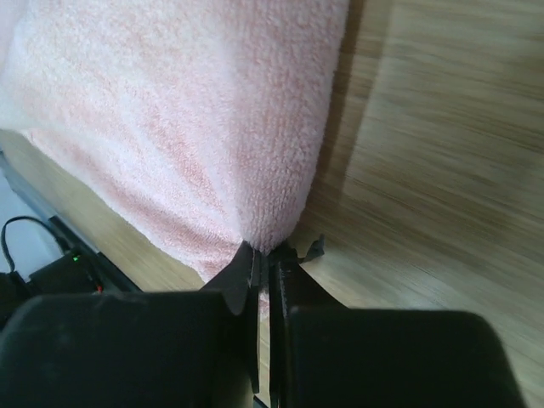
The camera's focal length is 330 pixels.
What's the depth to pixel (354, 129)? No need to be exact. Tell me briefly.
That's 101 mm.
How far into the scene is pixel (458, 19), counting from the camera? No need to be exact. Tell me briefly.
Around 71 mm.
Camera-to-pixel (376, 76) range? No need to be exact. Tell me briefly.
Roughly 89 mm.
